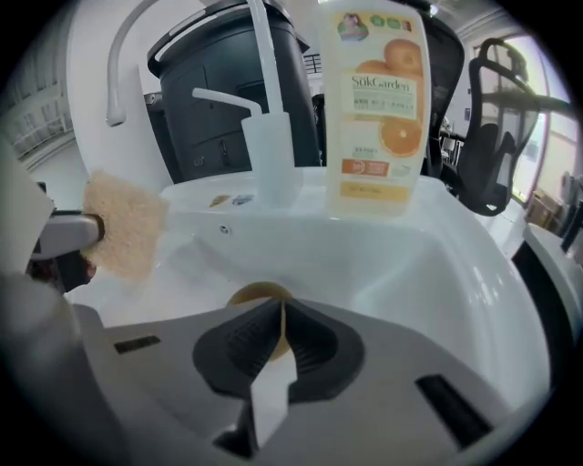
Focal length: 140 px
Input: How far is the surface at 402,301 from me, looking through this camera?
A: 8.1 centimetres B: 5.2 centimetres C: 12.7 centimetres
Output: C: 12.7 centimetres
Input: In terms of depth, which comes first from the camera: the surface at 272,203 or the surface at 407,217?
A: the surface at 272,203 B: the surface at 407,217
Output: B: the surface at 407,217
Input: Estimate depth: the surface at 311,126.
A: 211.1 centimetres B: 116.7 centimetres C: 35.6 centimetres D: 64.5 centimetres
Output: C: 35.6 centimetres
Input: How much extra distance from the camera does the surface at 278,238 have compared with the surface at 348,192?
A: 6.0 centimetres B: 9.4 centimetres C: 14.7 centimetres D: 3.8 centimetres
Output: A: 6.0 centimetres
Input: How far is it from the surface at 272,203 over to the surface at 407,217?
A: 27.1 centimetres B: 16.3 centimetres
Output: B: 16.3 centimetres
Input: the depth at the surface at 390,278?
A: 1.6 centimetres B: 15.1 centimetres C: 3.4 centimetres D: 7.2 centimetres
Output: B: 15.1 centimetres
